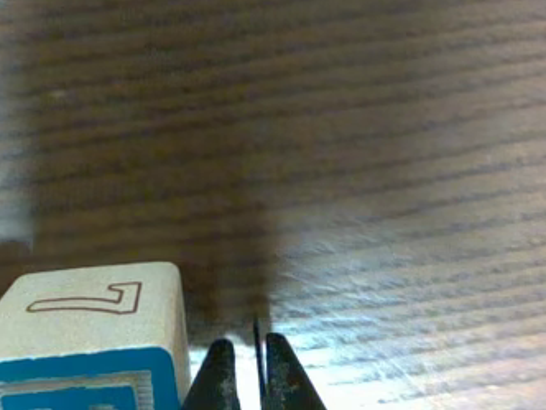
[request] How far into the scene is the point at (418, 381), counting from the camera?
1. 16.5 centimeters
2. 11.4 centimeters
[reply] 2.
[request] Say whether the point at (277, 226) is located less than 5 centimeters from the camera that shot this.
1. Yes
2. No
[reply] 2.
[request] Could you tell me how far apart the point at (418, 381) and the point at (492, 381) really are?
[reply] 1.6 centimeters.
